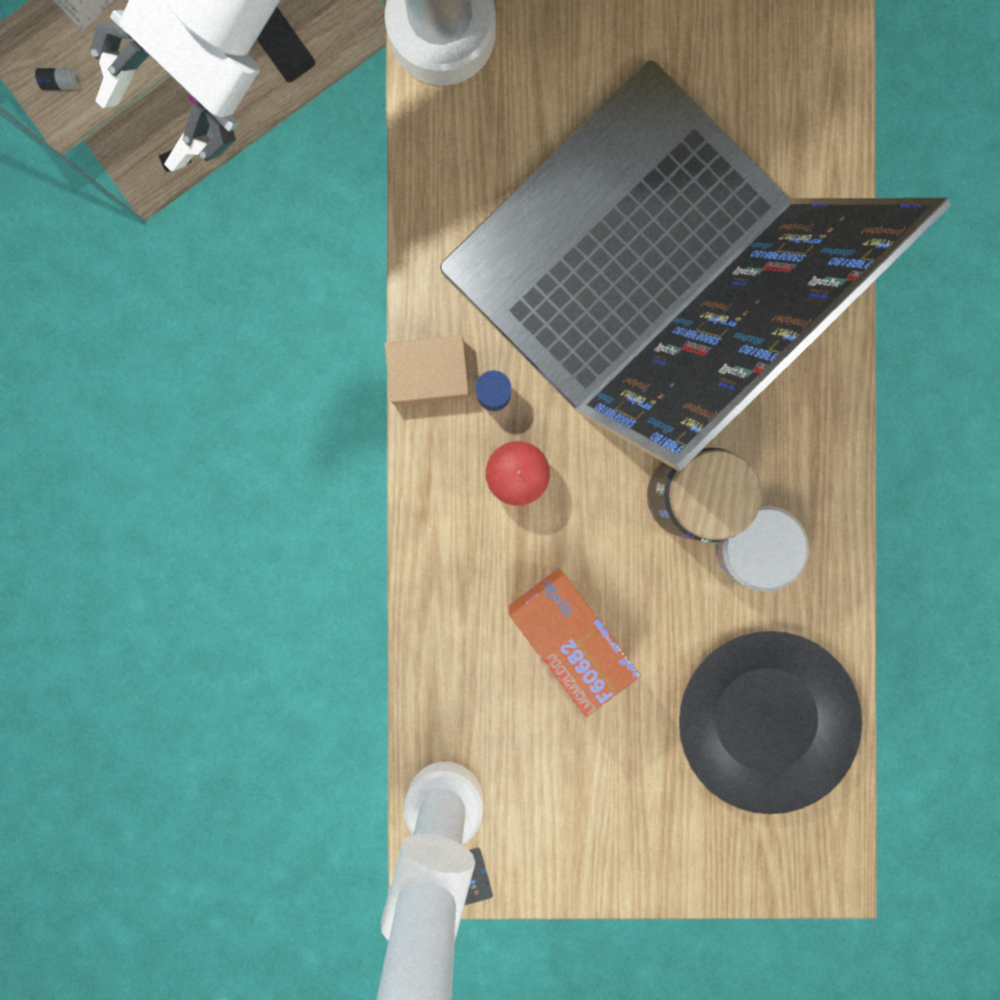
d(the cylinder near <493, 390>, the plate near <770, 722>) (mm)	440
farther from camera (the spot at <608, 822> vs the jar near <705, 496>)	spot at <608, 822>
direct distance the spot at <608, 822>–the spot at <700, 147> (mm)	695
the cylinder near <493, 390> observed depth (mm)	741
camera depth of the can near <765, 551> (mm)	748
measured distance the can near <765, 551> to the spot at <220, 106> (mm)	603
viewer distance to the plate near <770, 722> (mm)	780
